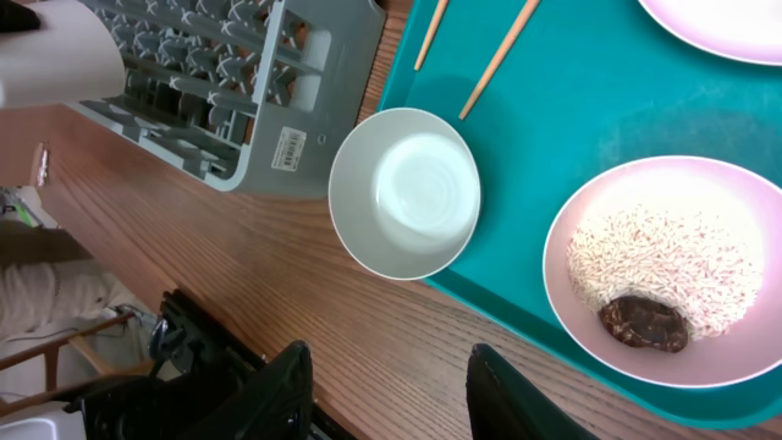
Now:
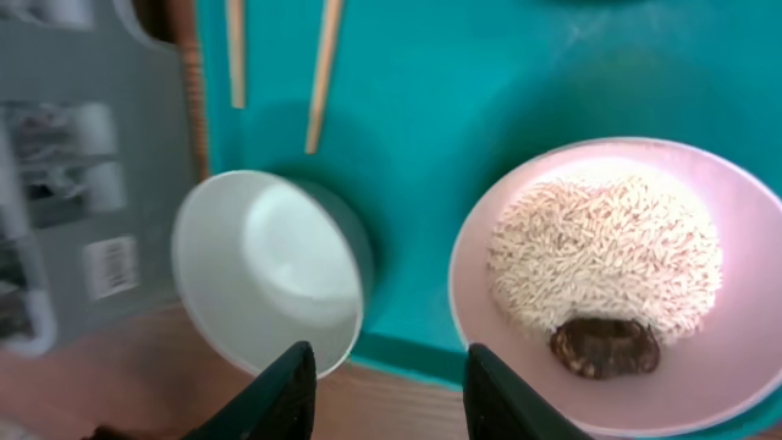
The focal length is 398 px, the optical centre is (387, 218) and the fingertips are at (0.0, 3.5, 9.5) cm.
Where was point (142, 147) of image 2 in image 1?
[337, 74]
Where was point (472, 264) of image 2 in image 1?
[564, 231]
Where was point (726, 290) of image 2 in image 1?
[755, 308]
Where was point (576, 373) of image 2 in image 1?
[615, 336]
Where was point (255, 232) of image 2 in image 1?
[392, 165]
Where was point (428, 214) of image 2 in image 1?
[536, 192]
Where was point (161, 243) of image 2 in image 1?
[324, 147]
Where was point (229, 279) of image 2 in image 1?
[358, 192]
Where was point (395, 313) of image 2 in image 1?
[479, 261]
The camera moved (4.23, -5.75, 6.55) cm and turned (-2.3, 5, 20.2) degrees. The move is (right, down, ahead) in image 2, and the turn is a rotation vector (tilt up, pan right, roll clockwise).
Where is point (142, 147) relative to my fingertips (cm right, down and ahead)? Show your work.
In image 1: (337, 74)
Lens distortion: small
With the camera's turn undone = (337, 74) rotated by (2.3, -5, -20.2) degrees = (249, 86)
Disparity in x = 249 - 142 = 107 px
Pixels from centre = 249 - 387 = -138 px
Depth = (focal length * move right - pixels from centre * move ahead) / disparity = (398 * 4.23 - (-138) * 6.55) / 107 = (1683.54 - (-903.9)) / 107 = 2587.44 / 107 = 24.2 cm
Right of the camera ~ -15.1 cm
Down from the camera ~ -4.3 cm
Offset = (right, down, depth) - fingertips = (-15.1, -4.3, 24.2) - (0.0, 3.5, 9.5) = (-15.1, -7.8, 14.7) cm
Between the fingers? no
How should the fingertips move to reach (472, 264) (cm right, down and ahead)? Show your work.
In image 1: (564, 231)
Lens distortion: small
With the camera's turn undone = (564, 231) rotated by (2.3, -5, -20.2) degrees = (516, 161)
Disparity in y = 161 - 264 = -103 px
Pixels from centre = 161 - 218 = -57 px
Depth = (focal length * move down - pixels from centre * move ahead) / disparity = (398 * (-5.75) - (-57) * 6.55) / (-103) = (-2288.5 - (-373.35)) / (-103) = -1915.15 / (-103) = 18.6 cm
Right of the camera = (x - centre x) * depth / focal length = (472 - 387) * 18.6 / 398 = 4.0 cm
Down from the camera = (y - centre y) * depth / focal length = (264 - 218) * 18.6 / 398 = 2.1 cm
Offset = (right, down, depth) - fingertips = (4.0, 2.1, 18.6) - (0.0, 3.5, 9.5) = (4.0, -1.4, 9.1) cm
Between the fingers? no
